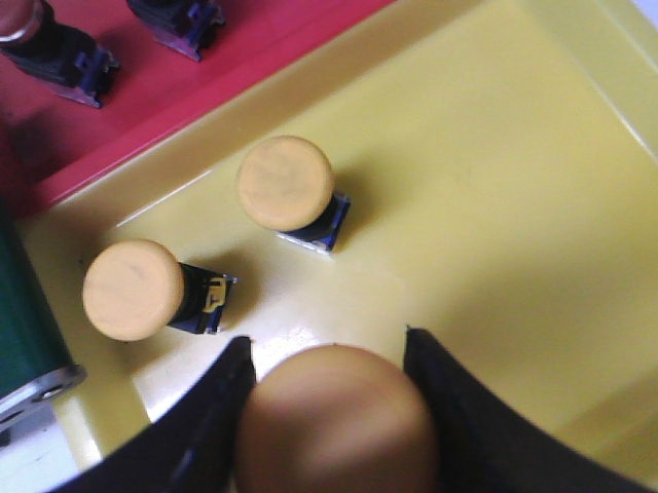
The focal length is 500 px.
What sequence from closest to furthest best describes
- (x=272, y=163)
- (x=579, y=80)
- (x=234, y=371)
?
1. (x=234, y=371)
2. (x=272, y=163)
3. (x=579, y=80)

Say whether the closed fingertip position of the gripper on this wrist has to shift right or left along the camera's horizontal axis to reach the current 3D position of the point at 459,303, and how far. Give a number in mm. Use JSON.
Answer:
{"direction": "right", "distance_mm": 65}

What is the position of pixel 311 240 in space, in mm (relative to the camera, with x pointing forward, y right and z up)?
(247, -7, -3)

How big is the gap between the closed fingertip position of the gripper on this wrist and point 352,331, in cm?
14.5

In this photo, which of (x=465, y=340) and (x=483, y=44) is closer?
(x=465, y=340)

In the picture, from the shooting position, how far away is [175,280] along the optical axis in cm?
20.0

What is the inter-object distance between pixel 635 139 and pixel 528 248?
8.0 centimetres

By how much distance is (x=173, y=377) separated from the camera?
26.5cm

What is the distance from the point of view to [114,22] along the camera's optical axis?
31.6cm

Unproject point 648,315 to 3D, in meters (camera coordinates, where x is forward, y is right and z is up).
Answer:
(0.247, 0.156, -0.039)

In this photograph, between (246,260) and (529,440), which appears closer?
(529,440)

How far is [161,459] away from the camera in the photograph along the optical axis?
0.225 feet

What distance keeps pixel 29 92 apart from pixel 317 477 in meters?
0.312

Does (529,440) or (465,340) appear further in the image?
(465,340)

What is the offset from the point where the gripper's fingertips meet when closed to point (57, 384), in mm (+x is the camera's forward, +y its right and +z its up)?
(87, -110, -28)

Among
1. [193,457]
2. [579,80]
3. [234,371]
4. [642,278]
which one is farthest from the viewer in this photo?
[579,80]

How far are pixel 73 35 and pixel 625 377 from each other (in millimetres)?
324

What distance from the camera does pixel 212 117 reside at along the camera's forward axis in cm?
25.8

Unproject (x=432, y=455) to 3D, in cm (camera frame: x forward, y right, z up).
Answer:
(8.7, 1.8, -3.8)

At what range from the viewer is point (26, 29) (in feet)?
0.789

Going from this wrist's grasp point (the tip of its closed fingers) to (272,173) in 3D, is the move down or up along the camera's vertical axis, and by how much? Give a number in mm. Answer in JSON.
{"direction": "up", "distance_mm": 57}

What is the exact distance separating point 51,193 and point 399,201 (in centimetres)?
17.7

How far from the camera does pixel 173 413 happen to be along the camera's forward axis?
8.2 centimetres

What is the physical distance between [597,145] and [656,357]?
0.357 feet

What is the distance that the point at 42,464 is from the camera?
0.265 meters

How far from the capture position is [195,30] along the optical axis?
0.282 meters

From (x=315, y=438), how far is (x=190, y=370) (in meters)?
0.193
